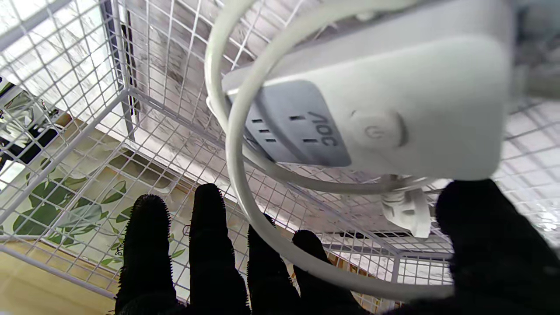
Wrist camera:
**Is point <432, 194> nearer than 0.4 m to the camera or not? Write 1 for yes and 0 for no.**
1

**how far apart point <176, 127> and point <432, 194>
Answer in metres.**
0.282 m

**What's the camera's distance to point <222, 182>? Answer in metres.**
0.414 m

**the camera and point <188, 22> less than 0.1 m apart? Write 1 for yes and 0 for no.**
0

**Now find how far point <511, 159> is from point <209, 179>. Answer in metres.**
0.391 m

**how much further back is point <209, 179> compared to point <511, 159>
Answer in metres.**
0.292 m

**Which of the two, point <390, 206> or point <176, 127>, is further from the camera?**
point <176, 127>

**Straight-line distance, point <390, 206> to point <222, 182>? Answer in metres.**
0.310 m

